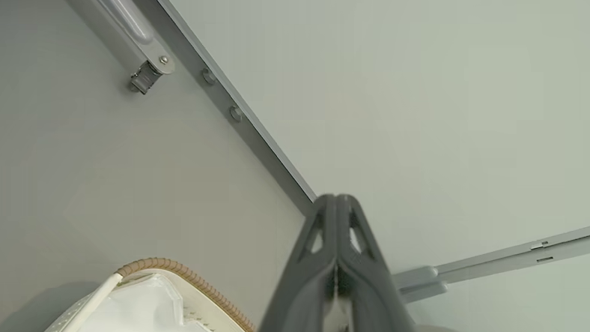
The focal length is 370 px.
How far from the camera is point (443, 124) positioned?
728 millimetres

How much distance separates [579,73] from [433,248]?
0.49 meters

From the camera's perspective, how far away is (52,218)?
50.2cm

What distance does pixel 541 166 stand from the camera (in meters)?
0.71

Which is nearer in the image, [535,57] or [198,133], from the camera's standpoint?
[535,57]

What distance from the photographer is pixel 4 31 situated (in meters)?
0.57

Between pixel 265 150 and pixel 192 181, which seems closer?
pixel 192 181

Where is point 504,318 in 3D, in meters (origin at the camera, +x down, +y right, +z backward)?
(0.433, 0.599, -0.939)

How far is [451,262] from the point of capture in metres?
0.89

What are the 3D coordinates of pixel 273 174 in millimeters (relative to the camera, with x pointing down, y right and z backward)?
(24, -52, -950)

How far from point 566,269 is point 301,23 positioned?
83.7 centimetres

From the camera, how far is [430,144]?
0.76 m

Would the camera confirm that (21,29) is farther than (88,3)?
No

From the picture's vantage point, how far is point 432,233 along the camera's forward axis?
2.829 feet

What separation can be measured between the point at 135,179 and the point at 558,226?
0.89 metres

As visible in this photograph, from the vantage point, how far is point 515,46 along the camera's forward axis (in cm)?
62.1

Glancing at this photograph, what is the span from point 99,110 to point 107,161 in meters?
0.09
